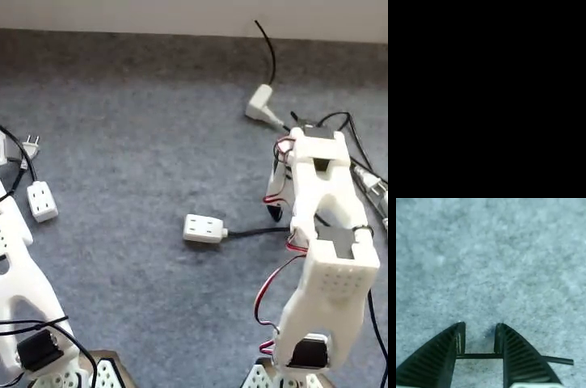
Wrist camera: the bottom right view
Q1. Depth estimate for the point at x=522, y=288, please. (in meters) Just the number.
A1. 0.110

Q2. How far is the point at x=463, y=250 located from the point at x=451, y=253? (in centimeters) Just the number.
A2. 0.6

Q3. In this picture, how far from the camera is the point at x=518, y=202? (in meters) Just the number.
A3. 0.085

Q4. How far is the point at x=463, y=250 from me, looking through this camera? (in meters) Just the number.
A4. 0.095

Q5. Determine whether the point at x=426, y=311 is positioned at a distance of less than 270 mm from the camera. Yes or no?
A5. yes

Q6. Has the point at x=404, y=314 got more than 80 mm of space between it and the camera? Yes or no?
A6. yes

